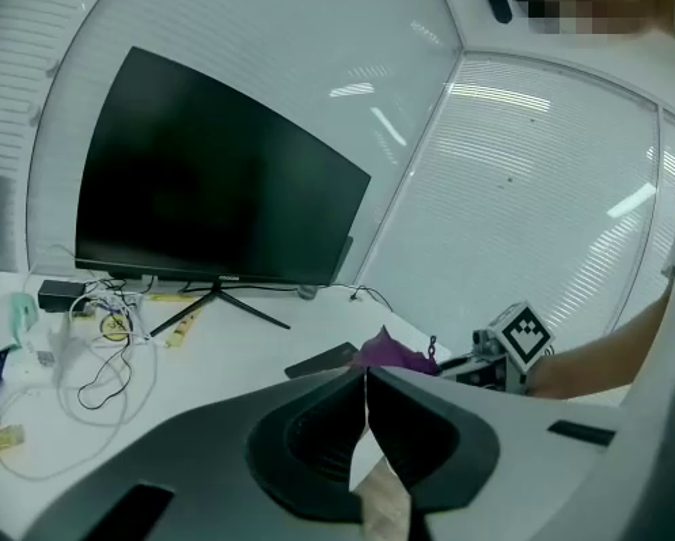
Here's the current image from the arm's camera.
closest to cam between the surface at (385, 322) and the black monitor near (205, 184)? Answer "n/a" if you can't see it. black monitor near (205, 184)
